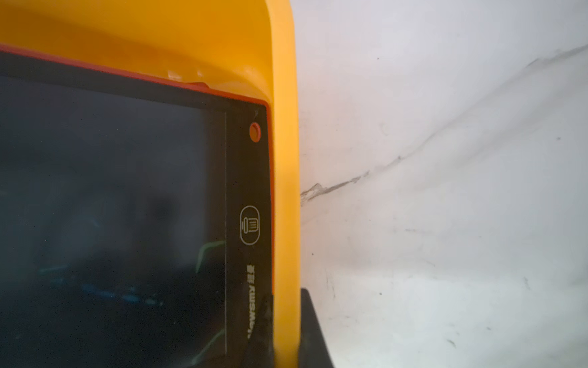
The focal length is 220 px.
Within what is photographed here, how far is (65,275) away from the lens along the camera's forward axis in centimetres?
8.1

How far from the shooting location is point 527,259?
0.404 feet

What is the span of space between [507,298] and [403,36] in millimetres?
144

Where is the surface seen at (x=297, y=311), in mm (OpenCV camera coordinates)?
(1, 34, 66)

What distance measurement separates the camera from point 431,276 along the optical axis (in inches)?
5.03

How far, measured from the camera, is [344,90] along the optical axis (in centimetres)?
14.0

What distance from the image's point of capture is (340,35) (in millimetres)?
143

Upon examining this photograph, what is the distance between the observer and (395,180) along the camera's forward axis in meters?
0.133

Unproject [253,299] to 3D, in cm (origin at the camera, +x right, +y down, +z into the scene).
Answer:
(-2.1, 5.5, 11.5)

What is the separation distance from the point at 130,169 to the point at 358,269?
0.126 metres

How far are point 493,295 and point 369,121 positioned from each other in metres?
0.106

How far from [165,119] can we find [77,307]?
81 mm

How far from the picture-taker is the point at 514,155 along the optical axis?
0.127m

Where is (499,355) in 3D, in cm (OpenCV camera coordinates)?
(10.3, 8.0, 12.1)

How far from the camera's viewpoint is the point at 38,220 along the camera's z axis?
0.078 meters

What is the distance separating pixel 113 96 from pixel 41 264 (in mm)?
68

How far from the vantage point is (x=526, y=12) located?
5.21 inches

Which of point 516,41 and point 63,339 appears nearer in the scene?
point 63,339

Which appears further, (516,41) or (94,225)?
(516,41)

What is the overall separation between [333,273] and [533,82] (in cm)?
14.4

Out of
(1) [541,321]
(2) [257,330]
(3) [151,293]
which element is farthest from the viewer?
(1) [541,321]

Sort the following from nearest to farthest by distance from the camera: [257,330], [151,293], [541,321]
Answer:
[257,330], [151,293], [541,321]

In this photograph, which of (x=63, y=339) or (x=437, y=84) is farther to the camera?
(x=437, y=84)
